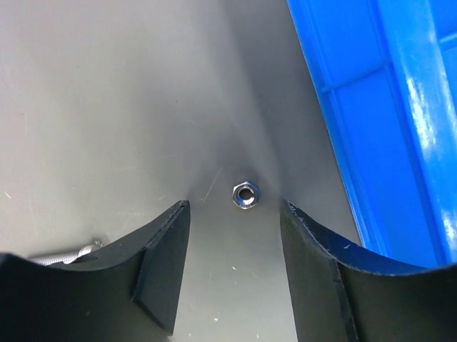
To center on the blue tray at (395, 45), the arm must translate right.
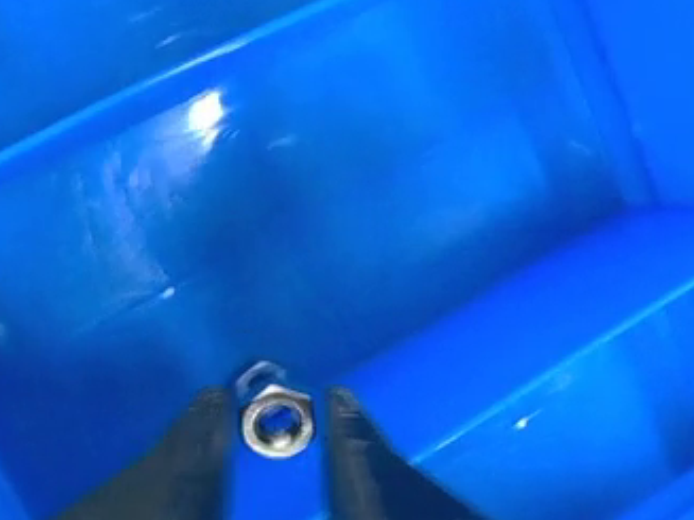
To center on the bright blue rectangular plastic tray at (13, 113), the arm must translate left.
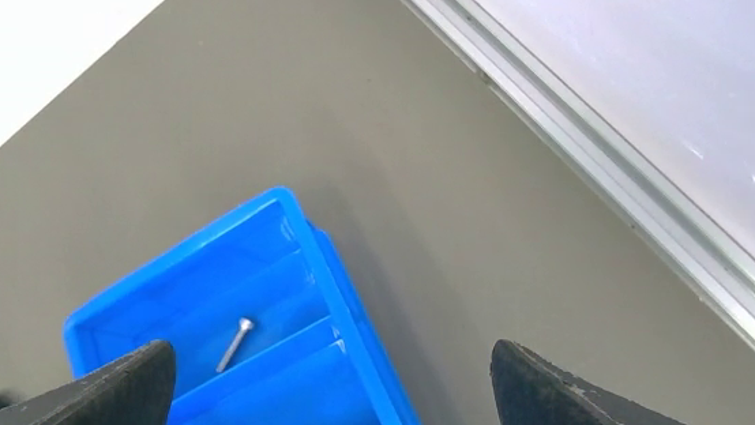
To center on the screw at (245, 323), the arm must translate left.
